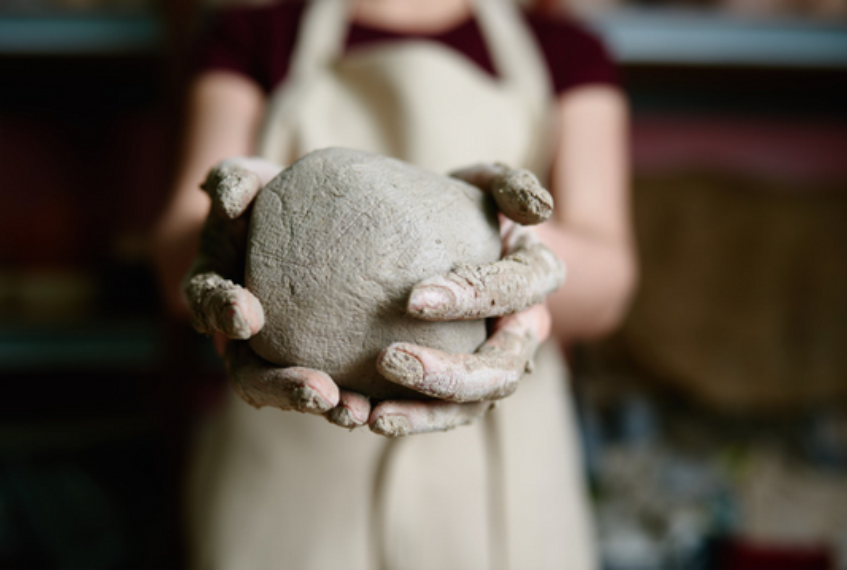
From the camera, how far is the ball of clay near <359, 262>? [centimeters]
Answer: 46.2 centimeters.
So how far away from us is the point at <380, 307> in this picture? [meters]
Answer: 0.464 meters.
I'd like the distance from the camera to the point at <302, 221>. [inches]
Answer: 18.6 inches.
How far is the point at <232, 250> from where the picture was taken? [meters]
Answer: 0.514 meters.
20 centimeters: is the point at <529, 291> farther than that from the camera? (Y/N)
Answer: Y.
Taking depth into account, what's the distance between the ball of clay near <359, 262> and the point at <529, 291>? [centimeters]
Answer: 8.5 centimeters.
